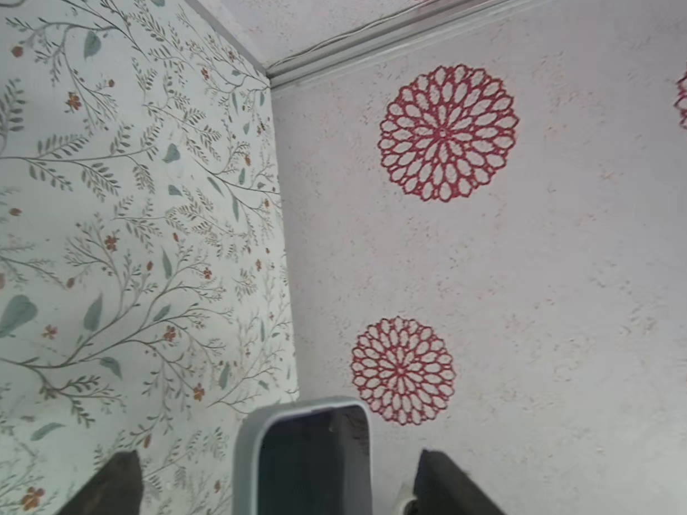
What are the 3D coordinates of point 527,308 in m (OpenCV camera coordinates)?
(0.268, 0.072, 0.620)

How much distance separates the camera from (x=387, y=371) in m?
0.68

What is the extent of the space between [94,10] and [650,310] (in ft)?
2.42

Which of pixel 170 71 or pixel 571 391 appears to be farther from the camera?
pixel 571 391

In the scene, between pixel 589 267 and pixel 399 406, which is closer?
pixel 589 267

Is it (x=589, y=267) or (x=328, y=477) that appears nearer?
(x=328, y=477)

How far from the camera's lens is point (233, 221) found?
1.641 feet

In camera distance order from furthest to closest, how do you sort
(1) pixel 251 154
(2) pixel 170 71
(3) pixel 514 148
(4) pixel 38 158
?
(3) pixel 514 148
(1) pixel 251 154
(2) pixel 170 71
(4) pixel 38 158

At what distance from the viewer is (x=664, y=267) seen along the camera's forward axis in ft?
1.90

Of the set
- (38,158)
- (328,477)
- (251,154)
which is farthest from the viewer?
(251,154)

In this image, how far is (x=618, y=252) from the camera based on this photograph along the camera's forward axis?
0.59 m

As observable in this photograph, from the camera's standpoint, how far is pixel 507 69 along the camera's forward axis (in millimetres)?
634

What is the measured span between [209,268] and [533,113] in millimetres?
526

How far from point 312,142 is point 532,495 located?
64.6cm

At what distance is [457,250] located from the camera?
0.65 meters

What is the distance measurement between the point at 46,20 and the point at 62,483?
1.103ft

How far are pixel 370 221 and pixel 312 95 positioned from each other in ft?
0.85

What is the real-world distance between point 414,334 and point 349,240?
7.47 inches

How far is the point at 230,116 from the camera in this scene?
0.52 metres

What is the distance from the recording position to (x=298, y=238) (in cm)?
72.9

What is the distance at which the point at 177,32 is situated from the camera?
1.402 feet

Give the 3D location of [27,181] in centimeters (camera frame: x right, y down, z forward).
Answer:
(-23.0, -5.2, 23.9)

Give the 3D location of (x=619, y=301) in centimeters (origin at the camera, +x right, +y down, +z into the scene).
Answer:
(37.0, 5.7, 59.0)
